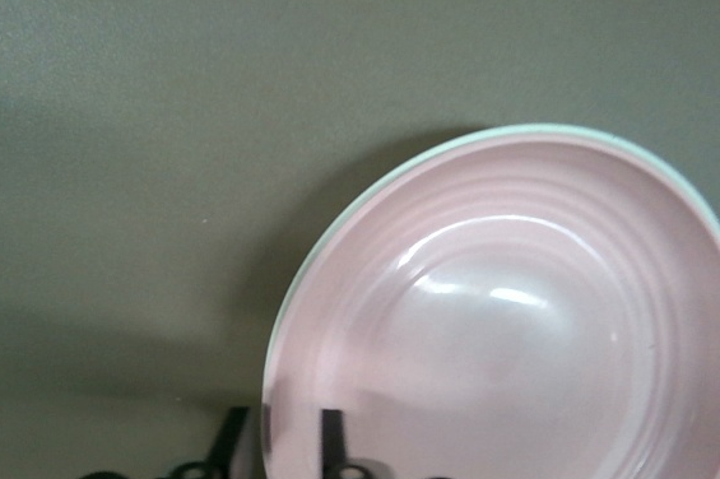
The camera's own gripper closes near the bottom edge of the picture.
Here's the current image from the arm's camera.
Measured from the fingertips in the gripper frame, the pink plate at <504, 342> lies 8.5 centimeters to the right, 3.0 centimeters up and 3.6 centimeters forward.
